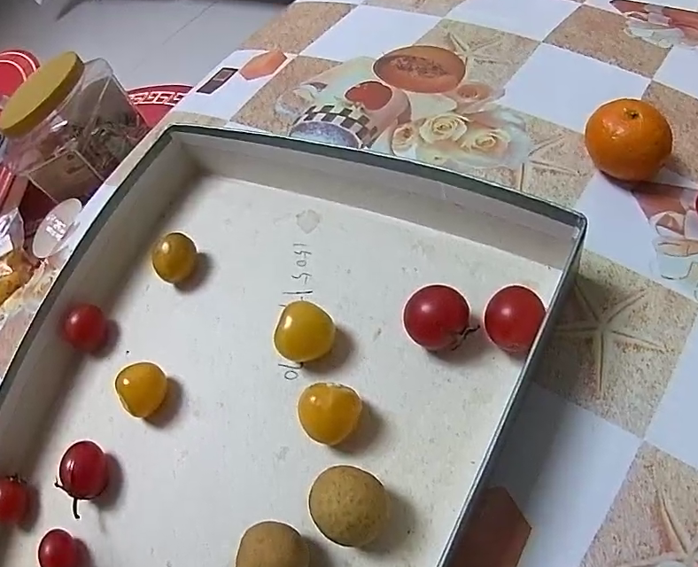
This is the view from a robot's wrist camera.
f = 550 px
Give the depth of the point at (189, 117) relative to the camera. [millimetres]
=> 328
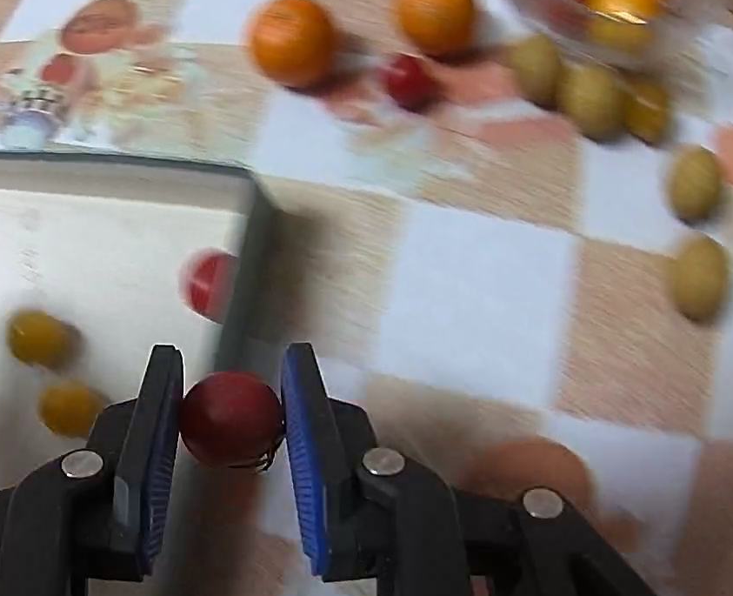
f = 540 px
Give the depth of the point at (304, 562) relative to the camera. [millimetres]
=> 169
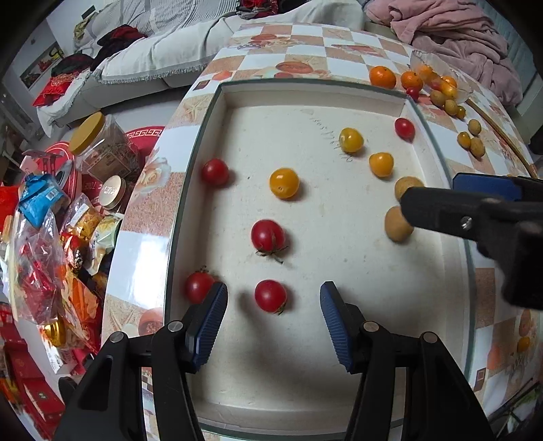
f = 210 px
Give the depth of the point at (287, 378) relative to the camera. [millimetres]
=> 116
